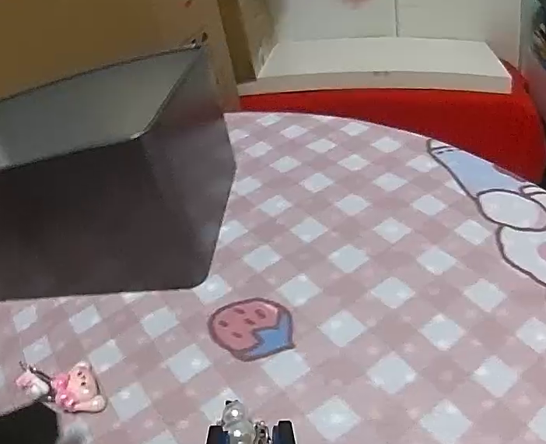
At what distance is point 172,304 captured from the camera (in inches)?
7.21

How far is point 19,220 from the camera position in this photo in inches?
6.73

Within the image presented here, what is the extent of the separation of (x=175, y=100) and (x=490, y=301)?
5.31 inches

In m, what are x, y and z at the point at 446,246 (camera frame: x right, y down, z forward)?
(0.069, 0.008, 0.185)

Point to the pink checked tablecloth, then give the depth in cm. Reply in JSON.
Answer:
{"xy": [411, 309], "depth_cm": 16.3}

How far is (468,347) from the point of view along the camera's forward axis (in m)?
0.146

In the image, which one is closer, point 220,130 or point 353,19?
point 220,130

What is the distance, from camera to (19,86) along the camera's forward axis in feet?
2.735

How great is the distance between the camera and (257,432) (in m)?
0.125

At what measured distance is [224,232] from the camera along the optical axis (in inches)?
8.39

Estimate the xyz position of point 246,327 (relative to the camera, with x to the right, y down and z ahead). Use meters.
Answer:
(-0.009, 0.037, 0.168)

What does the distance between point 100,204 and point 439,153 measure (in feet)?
0.547

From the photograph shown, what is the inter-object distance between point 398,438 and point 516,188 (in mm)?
139

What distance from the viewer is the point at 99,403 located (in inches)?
5.84

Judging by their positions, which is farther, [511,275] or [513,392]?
[511,275]

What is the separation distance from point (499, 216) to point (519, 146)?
3.601ft

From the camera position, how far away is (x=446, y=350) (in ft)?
0.483

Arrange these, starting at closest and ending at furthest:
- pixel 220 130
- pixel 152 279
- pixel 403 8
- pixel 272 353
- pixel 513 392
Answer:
pixel 513 392, pixel 272 353, pixel 152 279, pixel 220 130, pixel 403 8
